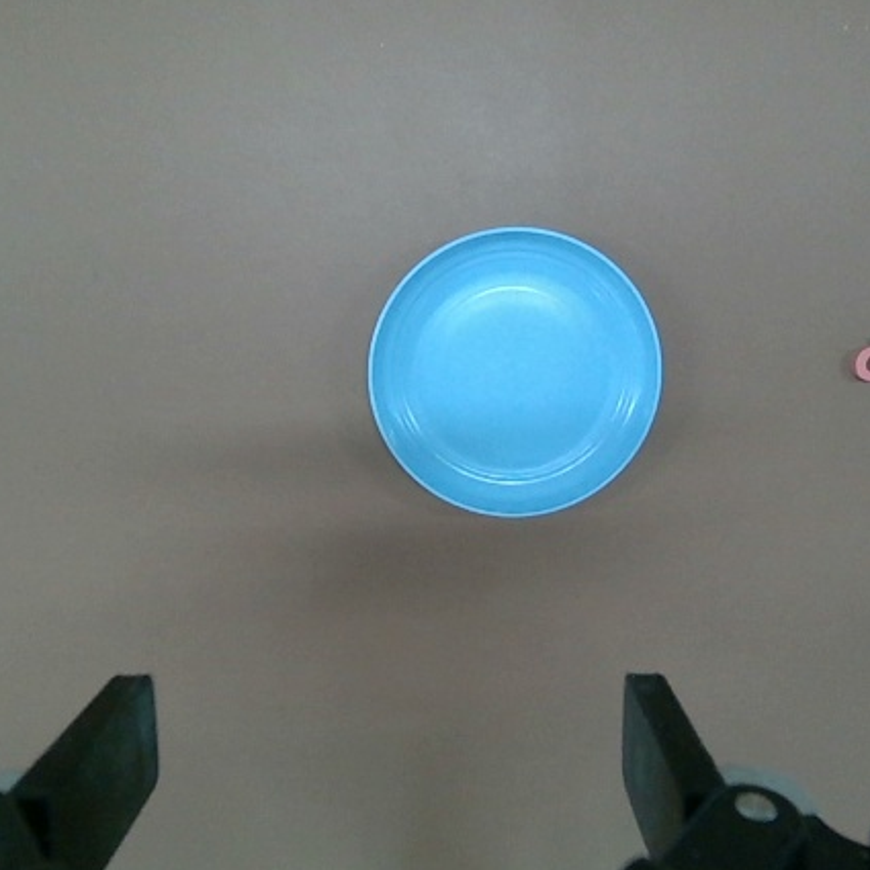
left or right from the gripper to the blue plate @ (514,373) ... Right.
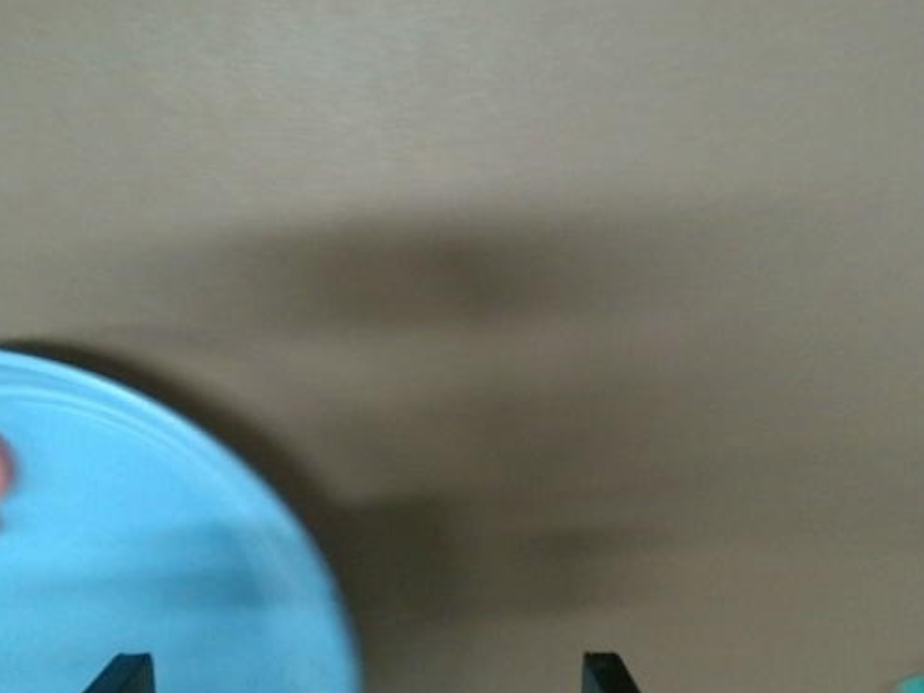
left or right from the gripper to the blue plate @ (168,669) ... Left.
